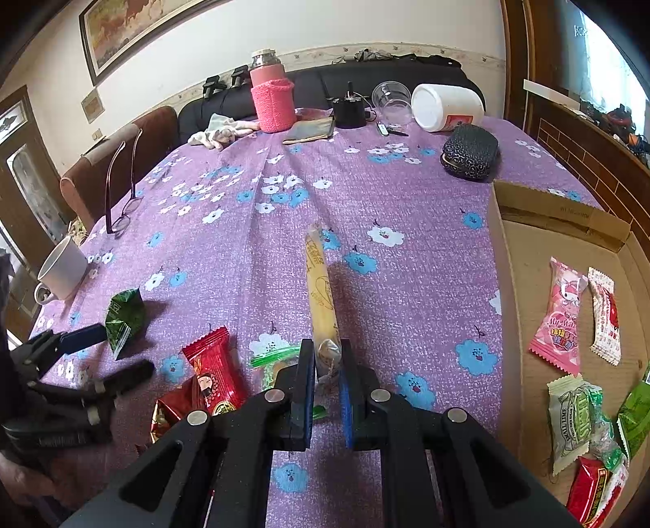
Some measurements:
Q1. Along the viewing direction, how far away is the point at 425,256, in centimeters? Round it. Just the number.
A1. 17

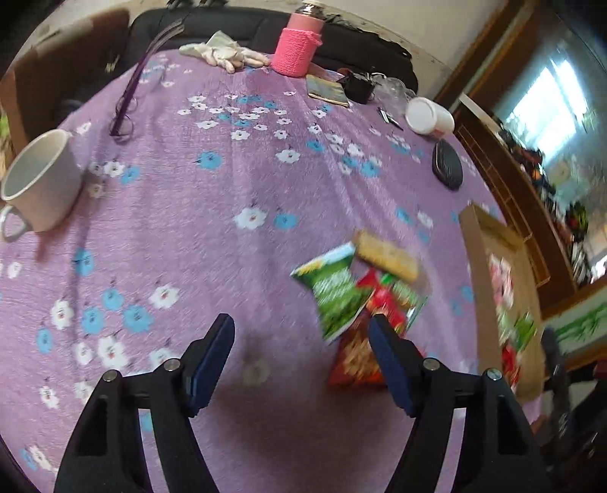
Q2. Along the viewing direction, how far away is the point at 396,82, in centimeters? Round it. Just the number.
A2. 39

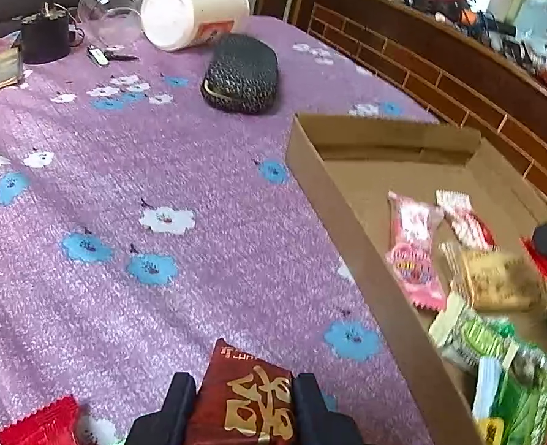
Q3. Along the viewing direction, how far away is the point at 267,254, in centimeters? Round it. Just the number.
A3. 20

